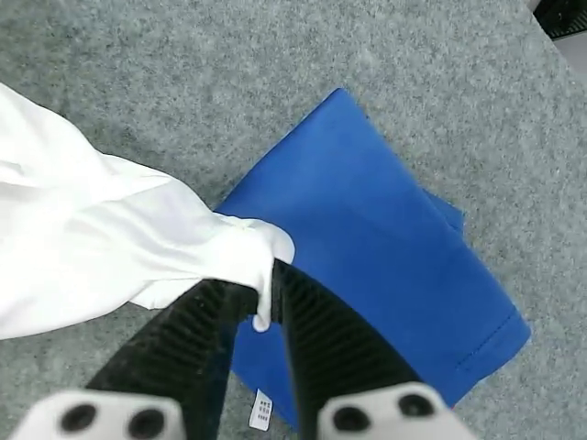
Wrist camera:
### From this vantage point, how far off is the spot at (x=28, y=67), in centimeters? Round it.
21cm.

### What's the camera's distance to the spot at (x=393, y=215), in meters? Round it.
0.24m.

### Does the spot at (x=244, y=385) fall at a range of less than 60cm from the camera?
Yes.

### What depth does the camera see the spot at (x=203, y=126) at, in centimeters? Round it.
24cm.

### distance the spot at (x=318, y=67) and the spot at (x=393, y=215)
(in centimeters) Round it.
10cm.

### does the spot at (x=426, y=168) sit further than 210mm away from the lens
Yes.

